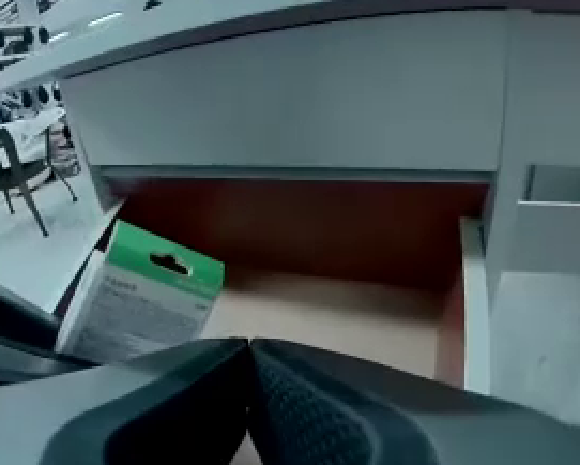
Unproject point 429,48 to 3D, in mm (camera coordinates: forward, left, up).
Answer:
(134, -69, 84)

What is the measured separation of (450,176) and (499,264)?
0.217ft

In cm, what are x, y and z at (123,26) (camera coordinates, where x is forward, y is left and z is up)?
(12.6, 8.1, 10.0)

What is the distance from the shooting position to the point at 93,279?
13.8cm

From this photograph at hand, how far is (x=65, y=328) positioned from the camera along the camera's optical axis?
137mm

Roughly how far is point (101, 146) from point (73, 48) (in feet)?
0.366

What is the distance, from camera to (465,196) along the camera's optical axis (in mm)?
182

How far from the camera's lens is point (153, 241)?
0.516 feet

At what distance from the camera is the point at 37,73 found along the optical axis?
6.34 inches

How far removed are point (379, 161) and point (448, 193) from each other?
0.046 meters

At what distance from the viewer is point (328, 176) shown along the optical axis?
0.654ft

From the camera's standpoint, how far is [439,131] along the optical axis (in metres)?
0.159

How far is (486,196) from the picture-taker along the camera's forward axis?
0.581 feet

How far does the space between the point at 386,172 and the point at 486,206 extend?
63 mm

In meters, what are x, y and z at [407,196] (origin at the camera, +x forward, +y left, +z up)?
(0.195, -0.072, 0.021)

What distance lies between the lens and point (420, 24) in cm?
12.8

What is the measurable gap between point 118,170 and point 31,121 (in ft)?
6.063
